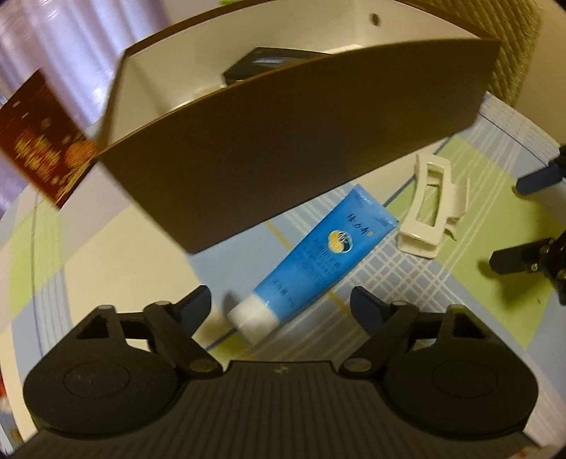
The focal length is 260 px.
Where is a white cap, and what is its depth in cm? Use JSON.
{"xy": [254, 319], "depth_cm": 15.3}
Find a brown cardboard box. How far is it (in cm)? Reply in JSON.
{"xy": [283, 140], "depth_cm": 15.0}
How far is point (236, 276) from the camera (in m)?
0.192
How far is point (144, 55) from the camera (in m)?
0.246
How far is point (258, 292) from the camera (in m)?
0.161
